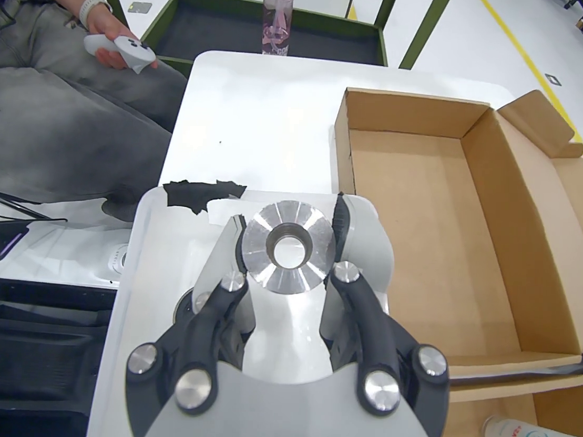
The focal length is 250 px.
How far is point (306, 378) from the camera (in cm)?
24.3
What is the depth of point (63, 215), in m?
0.540
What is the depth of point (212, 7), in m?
0.758
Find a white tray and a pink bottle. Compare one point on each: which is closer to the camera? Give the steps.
White tray: pixel (144, 245), depth ≈ 19.8 cm
Pink bottle: pixel (278, 6), depth ≈ 59.1 cm
Depths: 19.8 < 59.1
Answer: white tray
